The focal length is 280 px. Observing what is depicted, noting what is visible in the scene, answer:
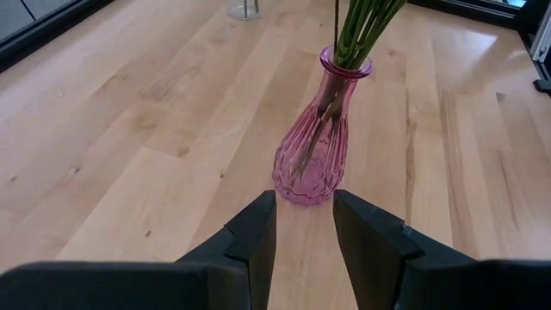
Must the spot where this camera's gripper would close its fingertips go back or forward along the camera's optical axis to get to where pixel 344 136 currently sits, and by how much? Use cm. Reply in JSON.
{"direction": "forward", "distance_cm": 11.9}

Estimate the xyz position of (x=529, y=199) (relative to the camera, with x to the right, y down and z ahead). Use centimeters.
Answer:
(29.2, 4.8, 31.9)

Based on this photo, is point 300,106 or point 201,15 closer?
point 300,106

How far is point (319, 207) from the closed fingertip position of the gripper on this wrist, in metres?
0.178

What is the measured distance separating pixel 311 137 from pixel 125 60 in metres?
0.305

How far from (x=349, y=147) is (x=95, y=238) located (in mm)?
275

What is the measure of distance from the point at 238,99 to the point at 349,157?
0.517 ft

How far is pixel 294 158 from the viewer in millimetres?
243

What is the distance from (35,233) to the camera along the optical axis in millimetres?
234

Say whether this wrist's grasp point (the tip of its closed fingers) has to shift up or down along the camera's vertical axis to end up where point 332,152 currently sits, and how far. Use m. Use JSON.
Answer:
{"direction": "up", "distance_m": 0.023}

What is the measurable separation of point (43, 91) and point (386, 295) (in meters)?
0.418

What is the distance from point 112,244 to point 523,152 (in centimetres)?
48.9

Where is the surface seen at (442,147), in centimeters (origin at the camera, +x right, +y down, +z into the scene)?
(21.0, -1.3, 35.2)

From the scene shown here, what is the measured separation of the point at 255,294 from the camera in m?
0.067

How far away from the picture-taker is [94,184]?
0.267 meters

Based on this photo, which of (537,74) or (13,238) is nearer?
(13,238)

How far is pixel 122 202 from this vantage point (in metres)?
0.260

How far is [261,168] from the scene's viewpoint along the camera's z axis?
301mm

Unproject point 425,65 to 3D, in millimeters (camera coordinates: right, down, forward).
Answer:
(247, -155, 461)

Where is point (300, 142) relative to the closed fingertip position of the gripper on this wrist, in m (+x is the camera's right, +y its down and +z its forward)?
(0.008, -0.032, 0.124)

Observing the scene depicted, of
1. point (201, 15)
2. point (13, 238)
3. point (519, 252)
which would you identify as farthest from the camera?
point (201, 15)

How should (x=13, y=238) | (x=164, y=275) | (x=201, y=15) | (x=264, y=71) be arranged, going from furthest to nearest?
(x=201, y=15)
(x=264, y=71)
(x=13, y=238)
(x=164, y=275)

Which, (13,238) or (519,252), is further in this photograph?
(519,252)

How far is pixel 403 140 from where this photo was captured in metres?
0.351

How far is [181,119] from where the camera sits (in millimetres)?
328

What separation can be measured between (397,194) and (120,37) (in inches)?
17.13

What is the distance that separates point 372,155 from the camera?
33.0 cm
